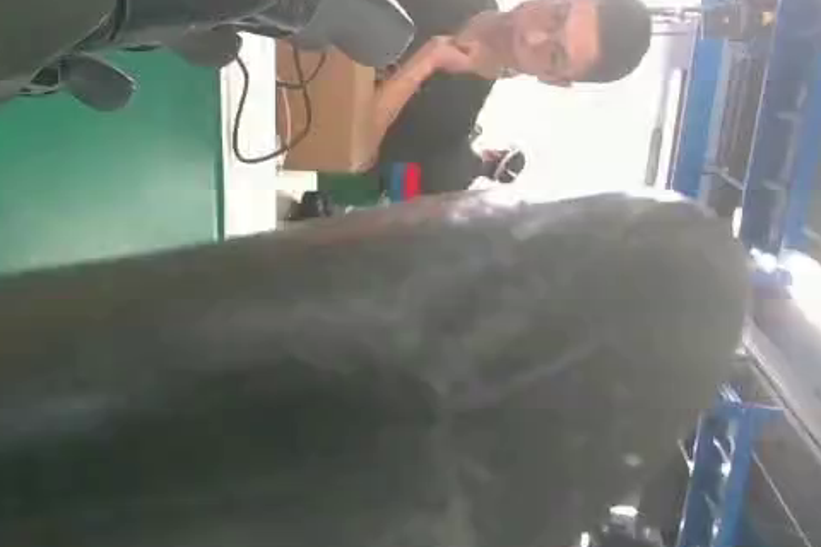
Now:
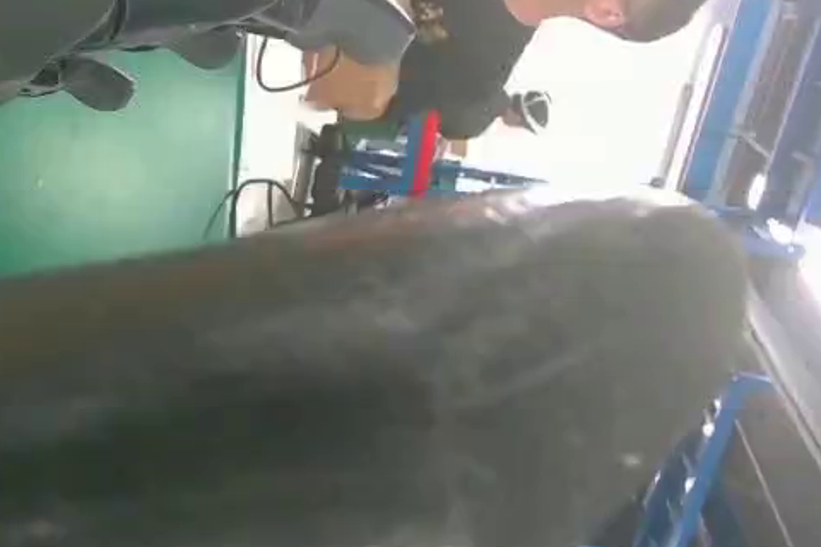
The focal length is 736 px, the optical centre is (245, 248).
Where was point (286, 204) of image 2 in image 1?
hidden
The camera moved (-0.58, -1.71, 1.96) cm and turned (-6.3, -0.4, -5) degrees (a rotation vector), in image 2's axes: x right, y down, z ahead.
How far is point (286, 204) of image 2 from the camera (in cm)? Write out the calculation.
Match in image 1: hidden, so can't triangulate
Depth by eye ≈ 105.1 cm
